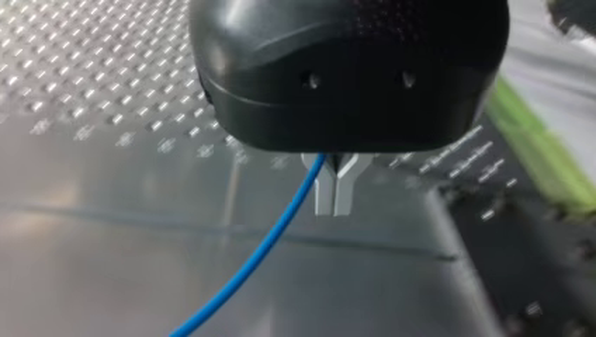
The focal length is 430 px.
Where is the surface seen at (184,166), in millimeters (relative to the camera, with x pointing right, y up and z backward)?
(-60, 8, -216)

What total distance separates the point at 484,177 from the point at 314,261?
0.14 m

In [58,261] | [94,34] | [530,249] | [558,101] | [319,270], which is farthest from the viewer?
[558,101]

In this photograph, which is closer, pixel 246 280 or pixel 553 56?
pixel 246 280

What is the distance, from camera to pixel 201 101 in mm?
263

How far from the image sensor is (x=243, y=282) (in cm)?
17.1

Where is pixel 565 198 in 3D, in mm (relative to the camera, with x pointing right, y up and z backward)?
(169, -11, -276)

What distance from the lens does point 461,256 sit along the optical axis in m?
0.21

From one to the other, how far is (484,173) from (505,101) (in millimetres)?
131

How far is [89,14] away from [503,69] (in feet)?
1.25

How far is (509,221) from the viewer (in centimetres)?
23.9

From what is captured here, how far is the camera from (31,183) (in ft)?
0.61

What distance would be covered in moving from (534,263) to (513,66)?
0.992 ft

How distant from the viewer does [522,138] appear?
327 mm

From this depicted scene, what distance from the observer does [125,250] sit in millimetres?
170

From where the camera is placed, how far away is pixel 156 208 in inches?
7.50

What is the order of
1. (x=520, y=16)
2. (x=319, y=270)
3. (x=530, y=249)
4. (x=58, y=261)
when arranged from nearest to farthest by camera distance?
(x=58, y=261) < (x=319, y=270) < (x=530, y=249) < (x=520, y=16)

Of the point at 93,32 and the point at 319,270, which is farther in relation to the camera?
the point at 93,32

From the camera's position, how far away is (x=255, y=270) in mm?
177

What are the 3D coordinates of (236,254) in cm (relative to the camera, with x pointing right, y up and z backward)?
(-2.8, -3.1, -18.1)

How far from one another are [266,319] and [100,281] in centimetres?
6.2

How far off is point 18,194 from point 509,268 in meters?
0.23

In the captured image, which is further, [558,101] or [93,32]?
[558,101]
